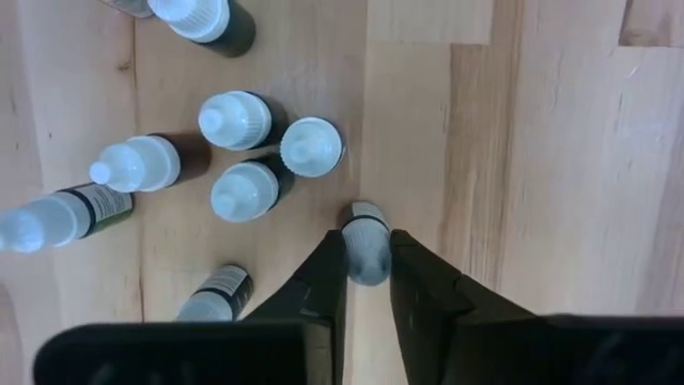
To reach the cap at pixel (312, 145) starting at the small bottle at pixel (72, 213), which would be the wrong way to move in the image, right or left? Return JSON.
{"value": "left"}

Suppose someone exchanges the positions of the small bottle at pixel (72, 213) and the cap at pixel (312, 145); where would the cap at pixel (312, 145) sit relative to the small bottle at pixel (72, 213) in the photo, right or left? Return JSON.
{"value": "left"}

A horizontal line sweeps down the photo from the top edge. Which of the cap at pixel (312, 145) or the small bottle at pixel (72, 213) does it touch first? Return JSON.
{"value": "the cap"}

